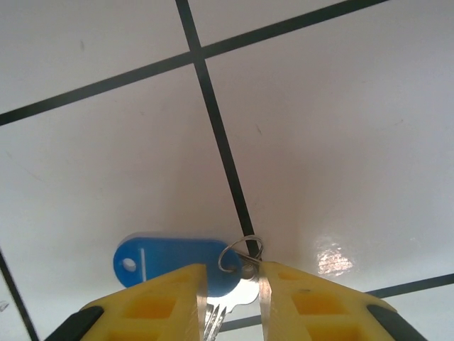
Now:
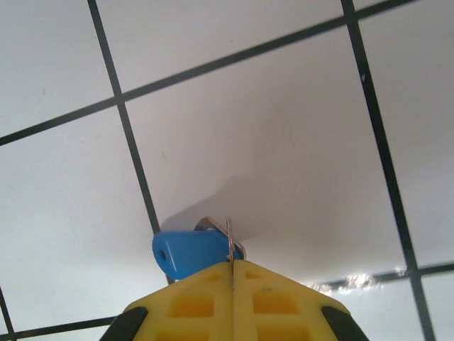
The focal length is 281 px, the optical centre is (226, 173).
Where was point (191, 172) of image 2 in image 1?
[294, 151]
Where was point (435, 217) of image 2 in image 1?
out of view
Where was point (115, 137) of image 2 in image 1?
[191, 106]
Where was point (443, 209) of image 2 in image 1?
out of view
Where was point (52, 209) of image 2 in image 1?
[97, 204]
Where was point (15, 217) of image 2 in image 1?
[42, 216]
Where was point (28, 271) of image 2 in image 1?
[64, 284]
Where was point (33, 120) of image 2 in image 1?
[67, 84]
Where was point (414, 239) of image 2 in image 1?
out of view
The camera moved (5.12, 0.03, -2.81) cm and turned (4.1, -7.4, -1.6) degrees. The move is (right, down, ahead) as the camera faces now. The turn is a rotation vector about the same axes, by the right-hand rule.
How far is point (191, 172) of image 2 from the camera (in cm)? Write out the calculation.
Match in image 1: (294, 151)
Lens distortion: small
Corrected for the turn = (294, 151) rotated by (-4.1, 7.4, 1.6) degrees = (334, 173)
Parallax in x = 334 - 191 = 143 px
Pixels from centre = 334 - 226 = 108 px
Depth = (focal length * move right - pixels from centre * move ahead) / parallax = (281 * 5.12 - 108 * (-2.81)) / 143 = (1438.72 - (-303.48)) / 143 = 1742.2 / 143 = 12.2 cm
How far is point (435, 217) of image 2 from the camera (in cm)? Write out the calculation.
Match in image 1: out of view, so can't triangulate
Depth by eye ~ 10.4 cm
